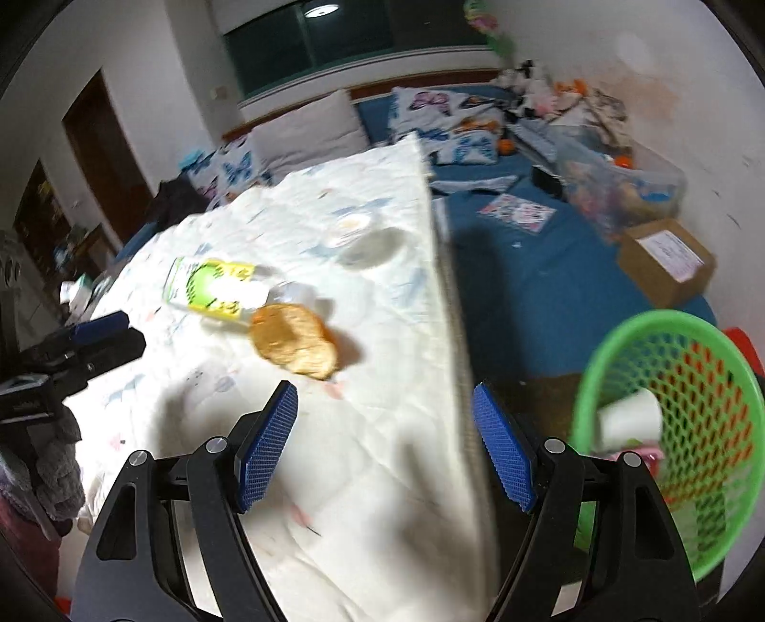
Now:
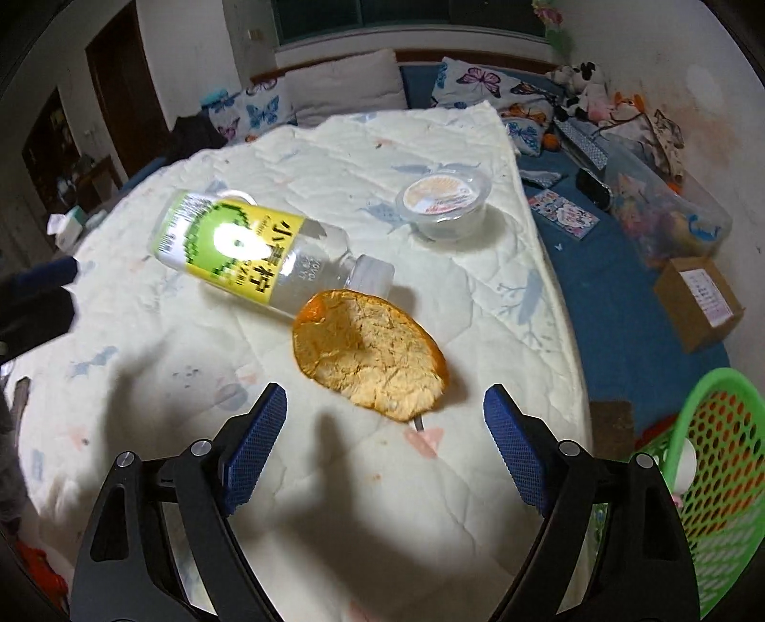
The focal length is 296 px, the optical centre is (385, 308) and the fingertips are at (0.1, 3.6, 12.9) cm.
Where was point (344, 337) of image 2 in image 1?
[283, 333]
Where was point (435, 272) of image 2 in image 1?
[350, 285]
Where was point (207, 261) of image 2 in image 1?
[201, 300]
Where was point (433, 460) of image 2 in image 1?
[340, 400]
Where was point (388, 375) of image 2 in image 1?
[312, 352]
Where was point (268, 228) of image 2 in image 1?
[233, 275]
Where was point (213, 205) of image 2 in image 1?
[200, 265]
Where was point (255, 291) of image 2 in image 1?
[230, 313]
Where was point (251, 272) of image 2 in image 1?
[227, 303]
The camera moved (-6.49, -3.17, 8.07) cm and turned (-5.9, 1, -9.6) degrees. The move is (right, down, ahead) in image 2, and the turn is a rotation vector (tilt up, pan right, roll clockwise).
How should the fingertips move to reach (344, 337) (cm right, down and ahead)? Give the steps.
Match in image 1: (283, 333)
Lens distortion: too large to triangulate
Depth ≈ 13.4 cm
Right of the camera = (x - centre x) · depth / focal length = (344 - 385) · 13.4 / 296 = -1.9 cm
Down from the camera = (y - centre y) · depth / focal length = (337 - 308) · 13.4 / 296 = 1.3 cm
Offset = (right, down, depth) - fingertips = (-1.9, 1.3, 13.4) - (0.1, 3.6, 12.9) = (-2.0, -2.3, 0.5) cm
Would the fingertips close on that exact spot? no
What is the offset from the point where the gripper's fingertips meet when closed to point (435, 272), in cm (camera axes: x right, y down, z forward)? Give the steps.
Match in image 1: (350, 285)
Lens distortion: small
Corrected for the turn = (350, 285) rotated by (5.9, -1, 9.6) degrees = (351, 248)
Parallax in x = 351 - 435 = -84 px
Pixels from centre = 351 - 385 = -34 px
Depth = (focal length · move right - pixels from centre · move ahead) / parallax = (296 · (-6.49) - (-34) · 8.07) / (-84) = (-1921.04 - (-274.38)) / (-84) = -1646.66 / (-84) = 19.6 cm
Right of the camera = (x - centre x) · depth / focal length = (435 - 385) · 19.6 / 296 = 3.3 cm
Down from the camera = (y - centre y) · depth / focal length = (272 - 308) · 19.6 / 296 = -2.4 cm
Offset = (right, down, depth) - fingertips = (3.3, -2.4, 19.6) - (0.1, 3.6, 12.9) = (3.2, -6.0, 6.7) cm
Would the fingertips close on that exact spot? no
